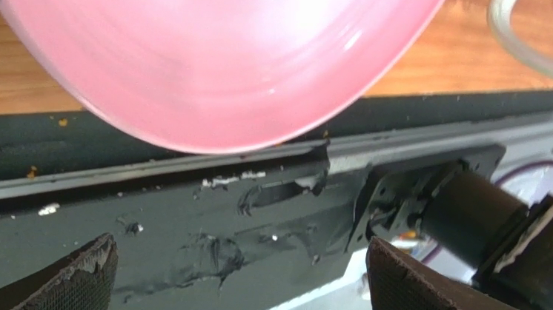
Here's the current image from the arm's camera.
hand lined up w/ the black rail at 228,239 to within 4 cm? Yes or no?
no

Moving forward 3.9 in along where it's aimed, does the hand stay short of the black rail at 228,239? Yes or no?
no

